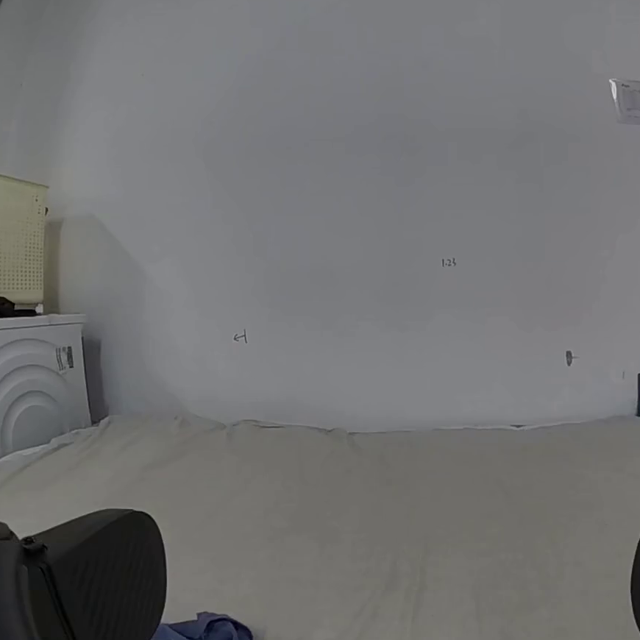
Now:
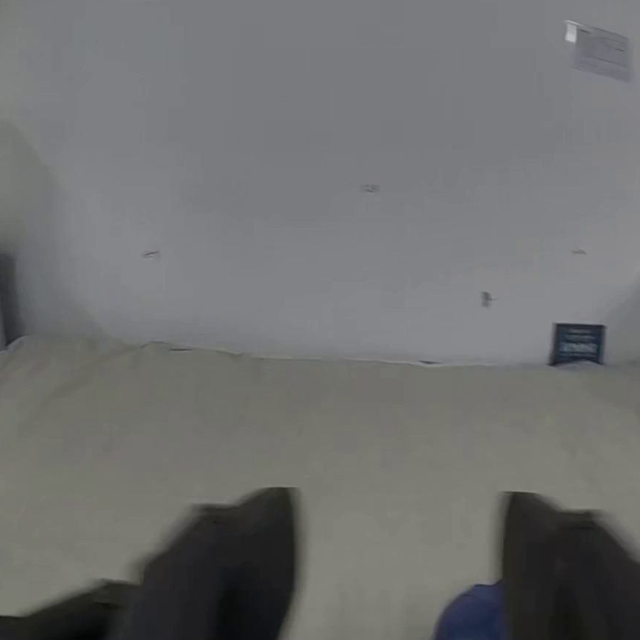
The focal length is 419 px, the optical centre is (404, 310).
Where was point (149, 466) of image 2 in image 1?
[257, 528]
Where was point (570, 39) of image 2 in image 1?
[613, 95]
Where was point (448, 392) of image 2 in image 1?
[543, 449]
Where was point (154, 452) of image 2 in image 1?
[260, 516]
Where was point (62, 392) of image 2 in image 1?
[159, 464]
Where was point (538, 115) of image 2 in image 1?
[595, 172]
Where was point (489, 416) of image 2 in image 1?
[586, 465]
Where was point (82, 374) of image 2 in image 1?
[178, 449]
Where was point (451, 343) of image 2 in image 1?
[538, 404]
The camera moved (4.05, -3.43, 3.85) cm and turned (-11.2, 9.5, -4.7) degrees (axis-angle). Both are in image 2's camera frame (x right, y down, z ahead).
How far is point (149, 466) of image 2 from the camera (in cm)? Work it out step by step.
Same point in image 1: (257, 528)
Lens distortion: too large to triangulate
Depth by eye ≈ 52.2 cm
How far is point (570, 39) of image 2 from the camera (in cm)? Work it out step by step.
Same point in image 1: (613, 95)
Lens distortion: too large to triangulate
Depth by eye ≈ 100.3 cm
